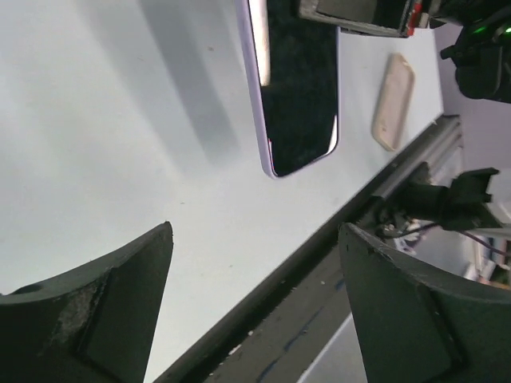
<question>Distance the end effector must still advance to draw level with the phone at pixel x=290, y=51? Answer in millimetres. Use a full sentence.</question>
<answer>The gripper's remaining advance to be level with the phone at pixel x=290, y=51 is 120 mm.</answer>
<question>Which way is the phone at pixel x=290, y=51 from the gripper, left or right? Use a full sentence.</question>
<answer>With respect to the fingers, the phone at pixel x=290, y=51 is located on the right.</answer>
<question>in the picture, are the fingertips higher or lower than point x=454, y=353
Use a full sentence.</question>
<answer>In the picture, the fingertips appear higher than point x=454, y=353.</answer>
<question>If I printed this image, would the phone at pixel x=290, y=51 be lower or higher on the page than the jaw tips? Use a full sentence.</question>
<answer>In the image, the phone at pixel x=290, y=51 appears higher than the jaw tips.</answer>
